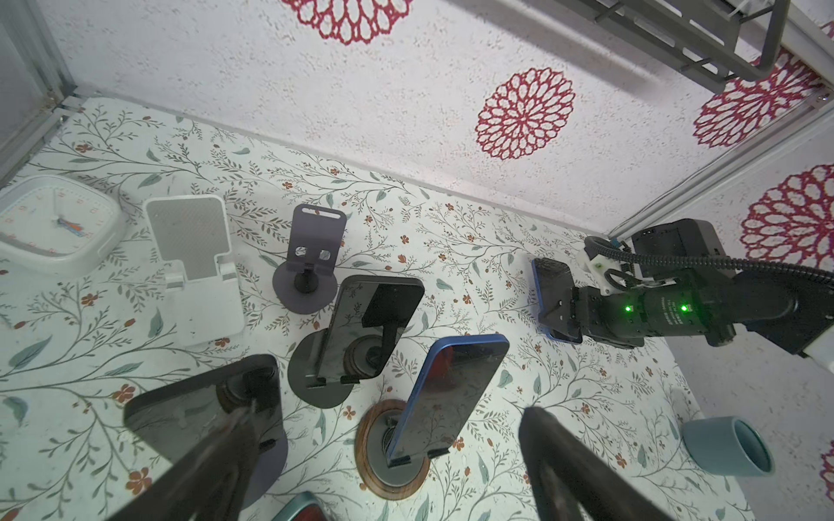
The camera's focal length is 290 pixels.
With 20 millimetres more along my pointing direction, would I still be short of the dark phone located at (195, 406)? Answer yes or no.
Yes.
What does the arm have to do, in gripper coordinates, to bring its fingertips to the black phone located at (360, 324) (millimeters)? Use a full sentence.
Move 31 millimetres to the left, 72 millimetres down and 136 millimetres forward.
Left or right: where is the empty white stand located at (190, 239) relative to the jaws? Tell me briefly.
Left, as far as I can tell.
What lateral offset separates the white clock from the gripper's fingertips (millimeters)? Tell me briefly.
Best guess: 355 millimetres to the left.
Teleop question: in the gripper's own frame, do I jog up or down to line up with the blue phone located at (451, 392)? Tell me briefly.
The gripper should go down.
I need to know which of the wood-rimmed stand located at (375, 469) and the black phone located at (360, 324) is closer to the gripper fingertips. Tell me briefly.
The black phone.
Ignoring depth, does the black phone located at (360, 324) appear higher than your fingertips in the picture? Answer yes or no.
Yes.
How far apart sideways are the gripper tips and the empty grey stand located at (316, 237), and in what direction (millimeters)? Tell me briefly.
About 91 millimetres to the left, I think.
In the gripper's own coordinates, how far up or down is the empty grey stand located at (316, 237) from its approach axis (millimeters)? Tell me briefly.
Shift 43 millimetres down.
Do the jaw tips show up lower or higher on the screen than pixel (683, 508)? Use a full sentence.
In the image, the jaw tips appear higher than pixel (683, 508).
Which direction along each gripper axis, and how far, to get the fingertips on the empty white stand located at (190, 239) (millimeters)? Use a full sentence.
Move 203 millimetres to the left, 27 millimetres down and 203 millimetres forward.
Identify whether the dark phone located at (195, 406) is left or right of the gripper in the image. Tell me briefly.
The dark phone located at (195, 406)? left.
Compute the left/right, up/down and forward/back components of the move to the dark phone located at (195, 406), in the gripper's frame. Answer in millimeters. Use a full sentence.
The gripper should go 101 millimetres to the left, 40 millimetres down and 37 millimetres forward.
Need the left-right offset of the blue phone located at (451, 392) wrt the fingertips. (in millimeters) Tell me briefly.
Looks like 44 millimetres to the right.
